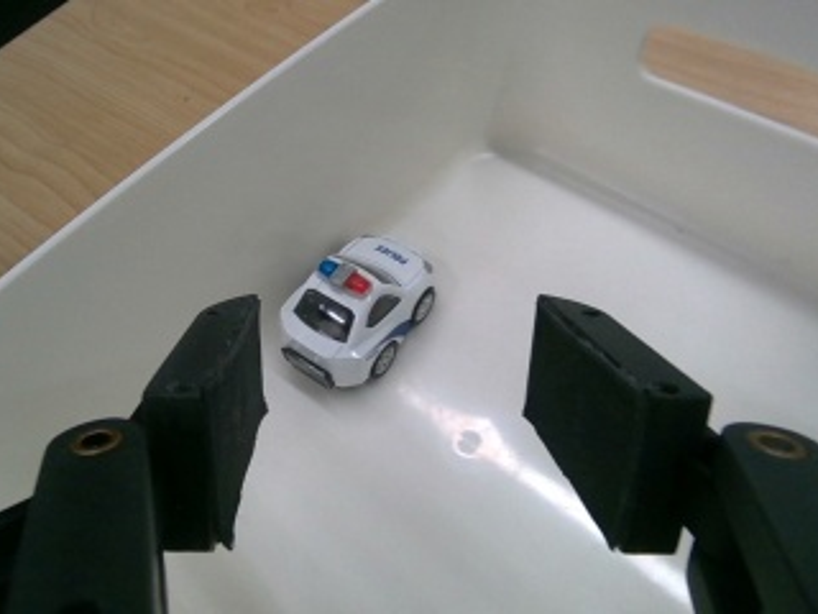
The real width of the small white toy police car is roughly 4.1 centimeters.
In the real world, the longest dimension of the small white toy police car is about 6.3 centimeters.
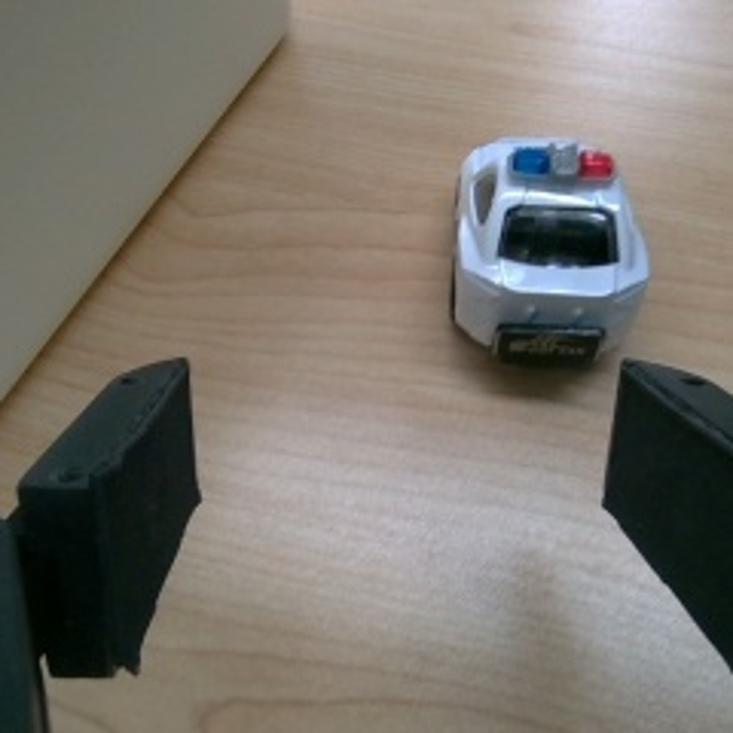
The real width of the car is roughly 3.9 centimeters.
